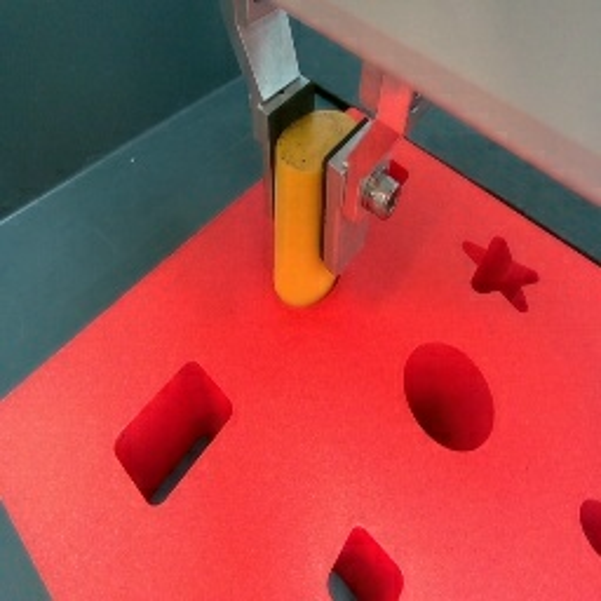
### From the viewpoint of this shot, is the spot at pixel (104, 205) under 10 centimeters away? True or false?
false

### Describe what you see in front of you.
A metal two-jaw gripper is holding a yellow, rounded peg upright over a bright red board. The board has several cut-out holes, including a star, an oval and a rectangle with rounded corners. Dark blue-grey surfaces surround the board.

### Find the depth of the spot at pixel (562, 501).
~12.4 centimeters

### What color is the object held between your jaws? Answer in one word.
Yellow

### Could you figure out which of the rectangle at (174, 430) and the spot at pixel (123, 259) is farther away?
the spot at pixel (123, 259)

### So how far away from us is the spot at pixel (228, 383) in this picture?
~13.4 centimeters

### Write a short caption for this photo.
A gripper holds a yellow peg over a red shape-sorting board.

